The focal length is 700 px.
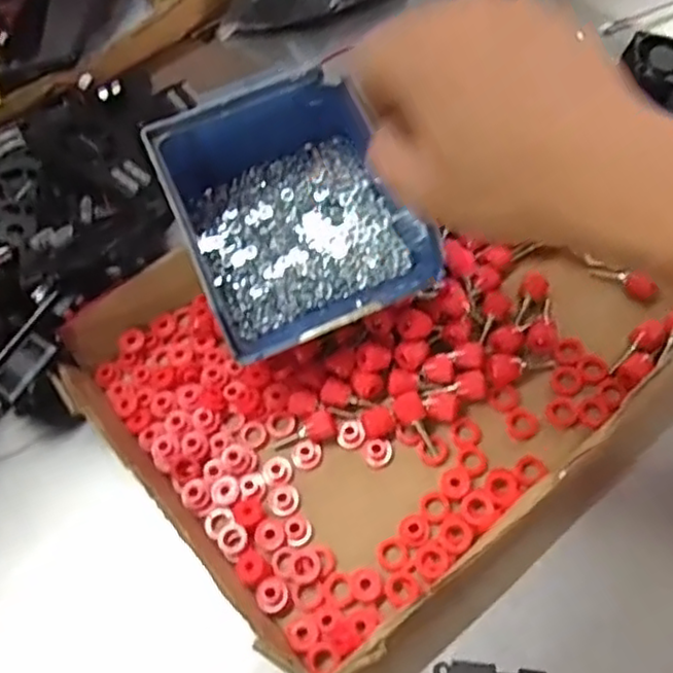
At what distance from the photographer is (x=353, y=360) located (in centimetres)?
38.1

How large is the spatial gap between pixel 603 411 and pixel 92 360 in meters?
0.28

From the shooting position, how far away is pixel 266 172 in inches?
16.81

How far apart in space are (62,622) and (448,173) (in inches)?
11.42

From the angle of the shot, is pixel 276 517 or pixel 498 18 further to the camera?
pixel 276 517

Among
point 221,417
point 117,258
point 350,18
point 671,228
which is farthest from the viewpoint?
point 350,18

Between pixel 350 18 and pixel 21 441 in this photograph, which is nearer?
pixel 21 441

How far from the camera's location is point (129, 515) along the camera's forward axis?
0.38 m

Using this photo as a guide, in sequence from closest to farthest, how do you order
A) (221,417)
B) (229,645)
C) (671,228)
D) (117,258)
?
(671,228) → (229,645) → (221,417) → (117,258)

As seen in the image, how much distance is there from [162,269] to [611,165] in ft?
0.88

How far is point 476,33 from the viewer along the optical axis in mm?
249

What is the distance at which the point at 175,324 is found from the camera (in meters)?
0.42

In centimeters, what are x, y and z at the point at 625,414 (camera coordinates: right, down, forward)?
(14.0, 3.8, 34.0)

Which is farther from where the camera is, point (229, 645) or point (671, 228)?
point (229, 645)

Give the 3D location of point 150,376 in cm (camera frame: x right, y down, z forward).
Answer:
(-10.8, 2.3, 40.6)

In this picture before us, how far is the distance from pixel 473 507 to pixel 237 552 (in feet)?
0.40

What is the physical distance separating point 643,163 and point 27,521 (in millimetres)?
346

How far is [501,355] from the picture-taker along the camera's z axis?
1.228ft

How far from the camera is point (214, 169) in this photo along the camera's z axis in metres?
0.43

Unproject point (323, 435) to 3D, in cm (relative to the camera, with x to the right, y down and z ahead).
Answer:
(-0.7, 5.2, 37.0)

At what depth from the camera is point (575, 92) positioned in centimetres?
24.8

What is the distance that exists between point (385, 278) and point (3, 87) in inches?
12.79

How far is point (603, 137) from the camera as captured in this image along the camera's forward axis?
245 millimetres
